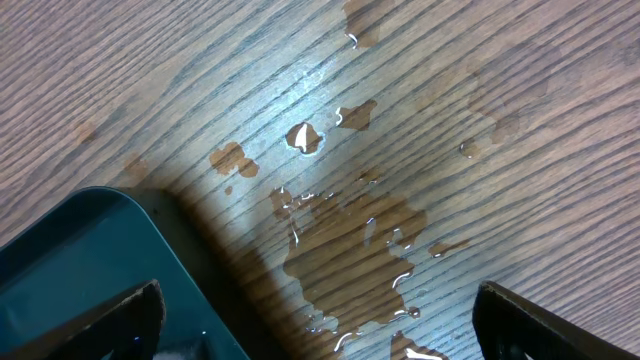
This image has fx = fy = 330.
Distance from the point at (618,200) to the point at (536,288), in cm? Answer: About 6.1 cm
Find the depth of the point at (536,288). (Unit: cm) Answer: About 17.4 cm
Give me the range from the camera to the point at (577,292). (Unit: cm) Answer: About 17.3 cm
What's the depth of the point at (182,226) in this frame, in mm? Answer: About 164 mm
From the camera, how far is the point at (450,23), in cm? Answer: About 16.1 cm
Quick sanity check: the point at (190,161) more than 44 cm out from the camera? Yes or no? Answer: No
